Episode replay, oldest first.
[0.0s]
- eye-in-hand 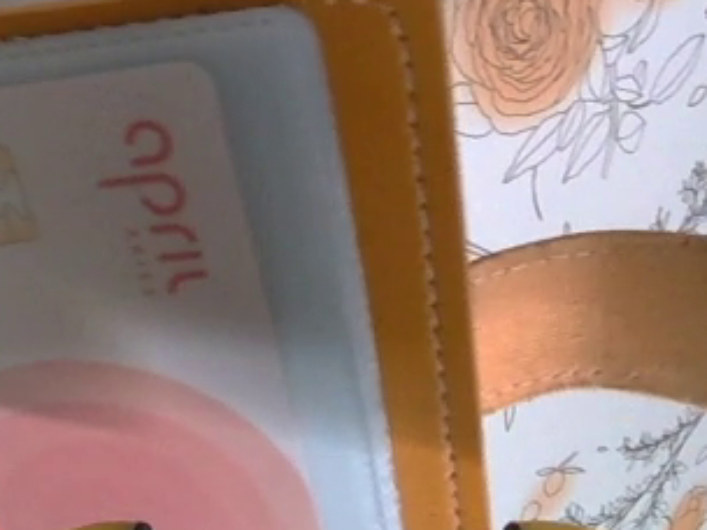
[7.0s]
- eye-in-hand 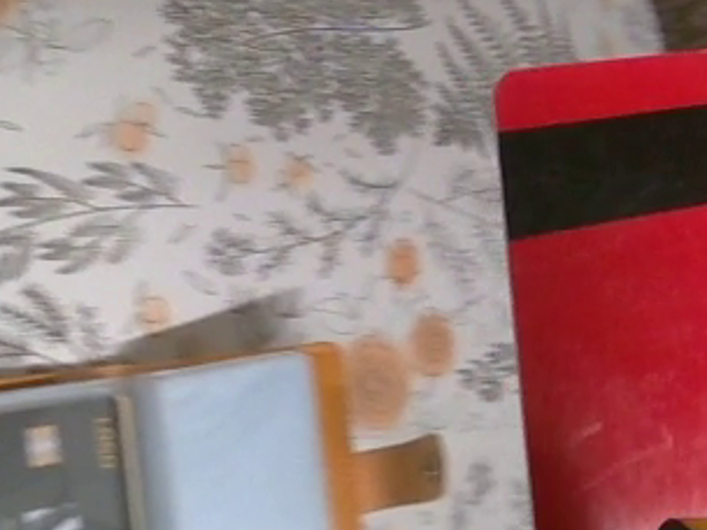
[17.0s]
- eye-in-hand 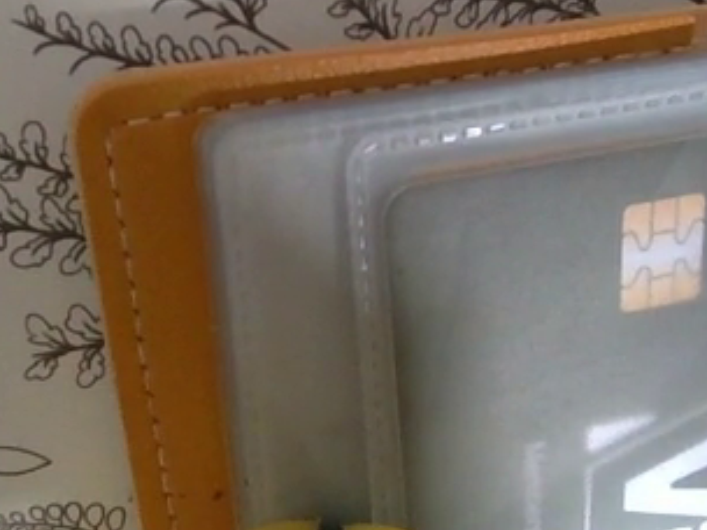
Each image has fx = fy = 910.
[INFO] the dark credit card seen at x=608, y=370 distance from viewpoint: 9.3 cm
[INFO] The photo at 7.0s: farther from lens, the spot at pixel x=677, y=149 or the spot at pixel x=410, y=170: the spot at pixel x=410, y=170
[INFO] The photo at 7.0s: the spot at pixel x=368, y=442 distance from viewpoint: 36.6 cm
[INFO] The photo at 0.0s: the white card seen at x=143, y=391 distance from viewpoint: 10.3 cm
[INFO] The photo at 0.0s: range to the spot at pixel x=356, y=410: 10.2 cm
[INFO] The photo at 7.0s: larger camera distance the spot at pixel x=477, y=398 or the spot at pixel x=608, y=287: the spot at pixel x=477, y=398
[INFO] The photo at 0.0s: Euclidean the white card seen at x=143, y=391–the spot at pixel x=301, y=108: 4.0 cm
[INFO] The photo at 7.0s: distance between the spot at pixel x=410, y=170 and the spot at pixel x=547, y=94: 31.8 cm
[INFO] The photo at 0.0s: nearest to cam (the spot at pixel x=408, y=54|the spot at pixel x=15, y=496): the spot at pixel x=408, y=54
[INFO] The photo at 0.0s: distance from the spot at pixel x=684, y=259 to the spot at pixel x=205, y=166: 5.5 cm
